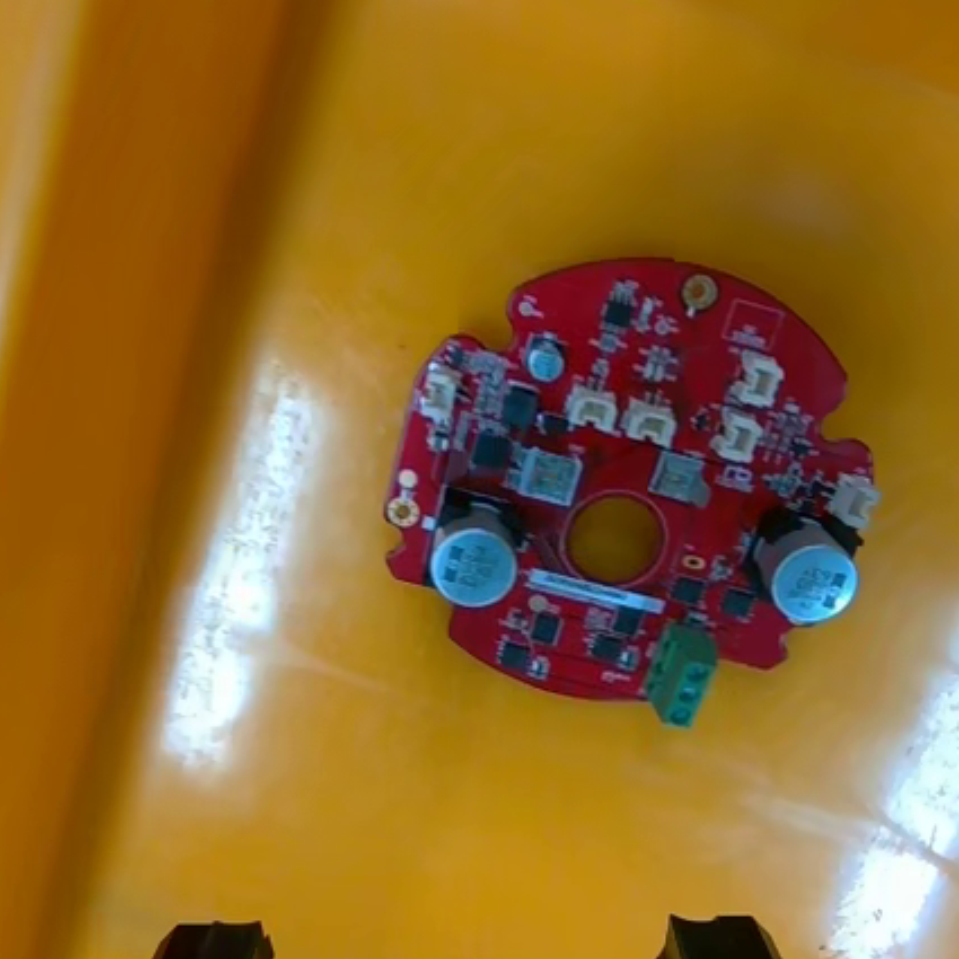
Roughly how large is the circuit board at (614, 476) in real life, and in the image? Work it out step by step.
Physical size: about 8.8 cm
Opposite edges: (405, 428), (858, 532)
Size in pixels = sqrt((858 - 405)^2 + (532 - 428)^2) = 465 px
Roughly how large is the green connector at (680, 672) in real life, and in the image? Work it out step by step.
Physical size: about 2.0 cm
Opposite edges: (664, 723), (695, 629)
Size in pixels = sqrt((695 - 664)^2 + (723 - 629)^2) = 99 px
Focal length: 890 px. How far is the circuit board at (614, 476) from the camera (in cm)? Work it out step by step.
Distance = focal length * physical size / size in pixels = 890 * 8.8 / 465 = 16.8 cm
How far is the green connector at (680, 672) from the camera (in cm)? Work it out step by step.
Distance = focal length * physical size / size in pixels = 890 * 2.0 / 99 = 18.0 cm
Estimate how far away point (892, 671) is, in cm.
19.2
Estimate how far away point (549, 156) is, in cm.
16.7
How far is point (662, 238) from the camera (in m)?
0.170
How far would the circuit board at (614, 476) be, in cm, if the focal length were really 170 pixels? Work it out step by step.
Distance = focal length * physical size / size in pixels = 170 * 8.8 / 465 = 3.2 cm
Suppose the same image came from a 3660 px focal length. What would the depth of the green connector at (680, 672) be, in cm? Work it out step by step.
Distance = focal length * physical size / size in pixels = 3660 * 2.0 / 99 = 73.9 cm
